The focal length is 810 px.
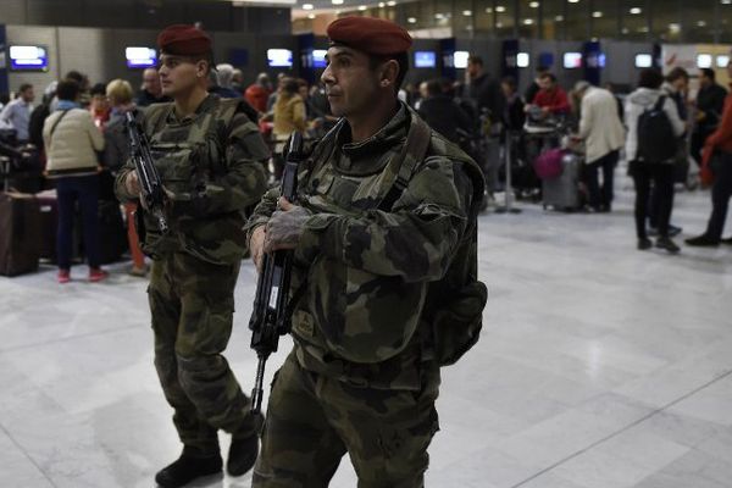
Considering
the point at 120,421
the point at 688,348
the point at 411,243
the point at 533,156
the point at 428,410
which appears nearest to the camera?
the point at 411,243

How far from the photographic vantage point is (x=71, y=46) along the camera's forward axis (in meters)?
14.9

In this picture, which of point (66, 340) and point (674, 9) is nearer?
point (66, 340)

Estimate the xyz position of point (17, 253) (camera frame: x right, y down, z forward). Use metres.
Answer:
(-2.95, 0.08, 6.89)

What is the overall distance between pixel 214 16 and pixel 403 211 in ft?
62.3

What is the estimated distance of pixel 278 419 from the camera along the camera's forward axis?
1921mm

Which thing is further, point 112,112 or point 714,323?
point 112,112

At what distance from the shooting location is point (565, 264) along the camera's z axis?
700 centimetres

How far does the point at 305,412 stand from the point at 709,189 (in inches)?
427

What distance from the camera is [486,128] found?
959cm

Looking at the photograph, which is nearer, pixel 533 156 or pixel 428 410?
pixel 428 410

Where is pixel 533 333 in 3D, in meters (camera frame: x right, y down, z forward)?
(1.04, 0.56, 5.04)

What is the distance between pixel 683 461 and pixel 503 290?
114 inches

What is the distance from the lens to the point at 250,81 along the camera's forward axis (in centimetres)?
1750

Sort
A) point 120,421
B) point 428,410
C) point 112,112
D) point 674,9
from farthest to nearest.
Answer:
point 674,9 > point 112,112 > point 120,421 > point 428,410

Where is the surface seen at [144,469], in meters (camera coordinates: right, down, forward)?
(-0.89, 0.90, 3.25)

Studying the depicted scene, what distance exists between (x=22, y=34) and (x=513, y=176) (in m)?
9.20

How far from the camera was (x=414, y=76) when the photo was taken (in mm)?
19859

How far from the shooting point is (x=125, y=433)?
141 inches

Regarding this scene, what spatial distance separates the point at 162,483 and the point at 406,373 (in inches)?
64.6

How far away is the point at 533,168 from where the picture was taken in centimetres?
1025

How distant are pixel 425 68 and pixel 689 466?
17709mm

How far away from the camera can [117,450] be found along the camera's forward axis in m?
3.42
